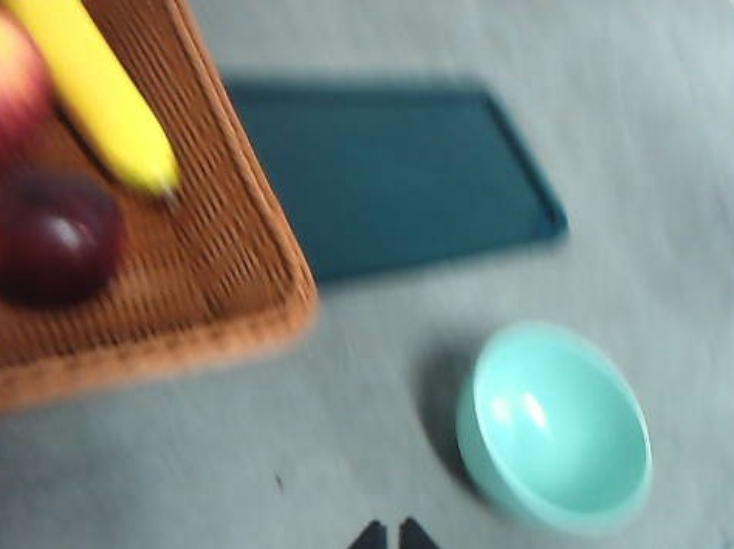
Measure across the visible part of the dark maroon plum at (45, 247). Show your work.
Physical size ≈ 5.9 cm
Edges: (37, 306), (57, 170)
Size in pixels = √((57 - 37)² + (306 - 170)²) = 137 px
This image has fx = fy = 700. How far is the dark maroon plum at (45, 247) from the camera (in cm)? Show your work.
Distance = focal length × physical size / size in pixels = 700 × 5.9 / 137 = 30.1 cm
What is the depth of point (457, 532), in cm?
40.0
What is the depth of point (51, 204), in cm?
29.5
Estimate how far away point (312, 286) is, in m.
0.35
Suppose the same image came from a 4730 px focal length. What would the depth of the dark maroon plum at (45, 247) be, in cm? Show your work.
Distance = focal length × physical size / size in pixels = 4730 × 5.9 / 137 = 203.7 cm
